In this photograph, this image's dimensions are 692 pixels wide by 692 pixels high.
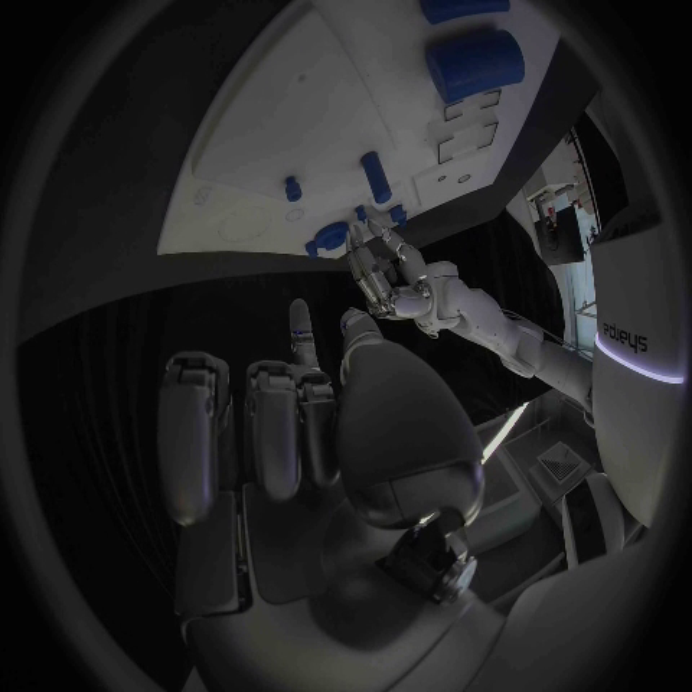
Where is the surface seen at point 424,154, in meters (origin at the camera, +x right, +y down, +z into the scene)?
(0.096, -0.176, 0.171)

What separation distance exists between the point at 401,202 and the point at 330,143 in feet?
0.643

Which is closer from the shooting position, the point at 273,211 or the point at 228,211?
the point at 228,211

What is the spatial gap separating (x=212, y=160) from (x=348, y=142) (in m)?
0.099

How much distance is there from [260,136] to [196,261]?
18.8 cm

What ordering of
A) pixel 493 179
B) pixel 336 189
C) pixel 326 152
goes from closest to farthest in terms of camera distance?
pixel 326 152 < pixel 336 189 < pixel 493 179

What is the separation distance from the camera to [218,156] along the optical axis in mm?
84

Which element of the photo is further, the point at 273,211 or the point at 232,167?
the point at 273,211

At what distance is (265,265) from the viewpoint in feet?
1.137

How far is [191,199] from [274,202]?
0.085 metres

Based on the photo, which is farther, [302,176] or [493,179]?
[493,179]

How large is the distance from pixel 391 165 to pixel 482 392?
1.542 m

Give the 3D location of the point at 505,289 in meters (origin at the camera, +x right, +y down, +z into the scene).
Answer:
(1.151, -0.317, 1.053)

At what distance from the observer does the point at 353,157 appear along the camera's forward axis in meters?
0.140

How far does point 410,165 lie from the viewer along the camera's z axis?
18.6cm

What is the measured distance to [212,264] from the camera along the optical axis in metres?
0.239

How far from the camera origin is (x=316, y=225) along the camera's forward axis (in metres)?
0.265

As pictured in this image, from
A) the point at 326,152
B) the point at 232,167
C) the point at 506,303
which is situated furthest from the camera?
the point at 506,303

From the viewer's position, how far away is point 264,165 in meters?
0.111

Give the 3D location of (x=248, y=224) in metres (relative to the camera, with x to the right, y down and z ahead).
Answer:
(-0.106, -0.112, 0.192)

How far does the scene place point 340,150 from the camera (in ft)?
0.416

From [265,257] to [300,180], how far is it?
0.631ft

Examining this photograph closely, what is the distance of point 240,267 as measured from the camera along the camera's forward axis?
29.9 centimetres
